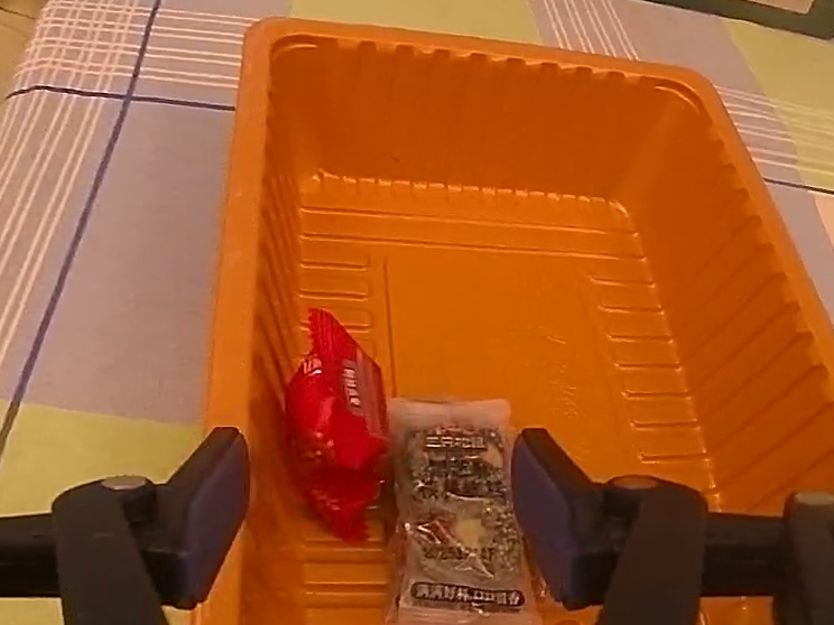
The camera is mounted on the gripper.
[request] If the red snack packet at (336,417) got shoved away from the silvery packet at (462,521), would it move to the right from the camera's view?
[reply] no
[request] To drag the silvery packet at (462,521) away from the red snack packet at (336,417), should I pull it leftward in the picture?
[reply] no
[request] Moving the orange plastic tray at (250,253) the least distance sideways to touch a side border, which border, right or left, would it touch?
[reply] left
